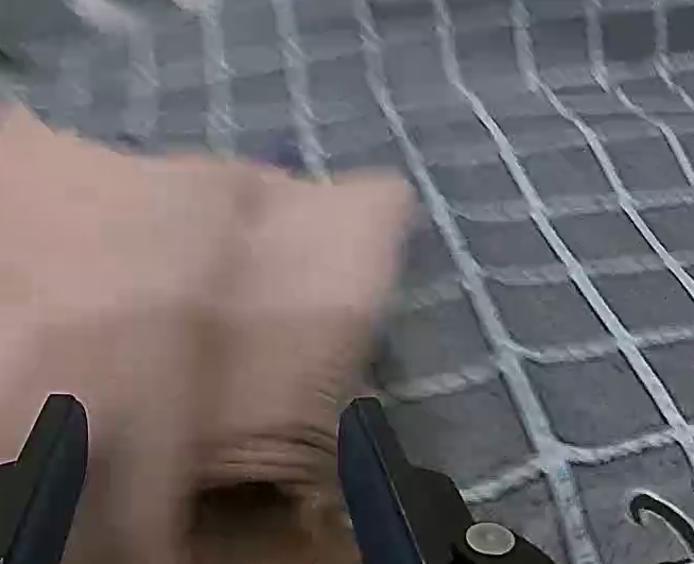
**Question:** Can you estimate how far the surface at (570, 189) is from the surface at (600, 279) in cm? Answer in a sentence.
**Answer:** In the real scene, the surface at (600, 279) and the surface at (570, 189) are separated by 5.7 centimeters, point to point.

**Question:** Let me know the depth of the surface at (600, 279). Use cm. Answer in a sentence.
**Answer:** The estimated depth of the surface at (600, 279) from the camera is 21.5 centimeters.

**Question:** So how far away from us is the surface at (426, 44) in this picture in cm? Answer in a sentence.
**Answer:** The camera depth at the surface at (426, 44) is 33.7 centimeters.

**Question:** How far away from the viewer does the surface at (570, 189) sit in cm? Answer in a sentence.
**Answer:** The photo places the surface at (570, 189) at a depth of 25.9 centimeters.

